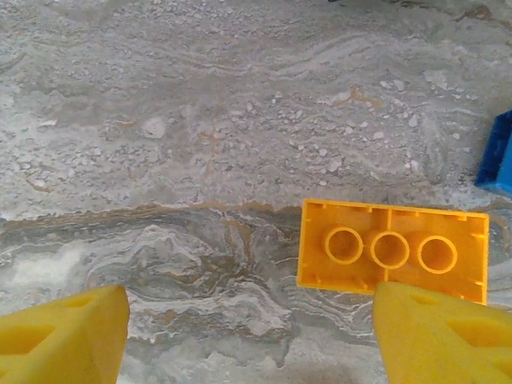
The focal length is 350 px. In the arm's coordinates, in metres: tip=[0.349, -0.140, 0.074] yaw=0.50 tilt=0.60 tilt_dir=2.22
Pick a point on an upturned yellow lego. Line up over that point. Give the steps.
Upturned yellow lego: at (393, 250)
Where the gripper would land: (261, 274)
Gap right in the image ≈ 0.050 m
Gap up in the image ≈ 0.012 m
Image right, in the arm's axes = (cos(yaw), sin(yaw)) = (cos(0.50), sin(0.50)) = (0.878, 0.479)
Image up, in the arm's axes = (-sin(yaw), cos(yaw)) = (-0.479, 0.878)
Move = gap right × image right + gap up × image up = 0.050 × (0.878, 0.479) + 0.012 × (-0.479, 0.878) = (0.038, 0.034) m
Target = tip + move = (0.349, -0.140) + (0.038, 0.034) = (0.387, -0.106) m
Length of the move = √(0.038² + 0.034²) = 0.051 m
Lined up to begin with (within 0.02 m)? 0.051 ≥ 0.02, so no
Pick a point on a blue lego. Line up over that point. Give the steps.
Blue lego: at (504, 155)
Where the gripper would land: (261, 274)
Gap right in the image ≈ 0.093 m
Gap up in the image ≈ 0.046 m
Image right, in the arm's axes = (cos(yaw), sin(yaw)) = (cos(0.50), sin(0.50)) = (0.878, 0.479)
Image up, in the arm's axes = (-sin(yaw), cos(yaw)) = (-0.479, 0.878)
Move = gap right × image right + gap up × image up = 0.093 × (0.878, 0.479) + 0.046 × (-0.479, 0.878) = (0.060, 0.085) m
Target = tip + move = (0.349, -0.140) + (0.060, 0.085) = (0.409, -0.055) m
Length of the move = √(0.060² + 0.085²) = 0.104 m
Lined up to begin with (within 0.02 m)? 0.104 ≥ 0.02, so no
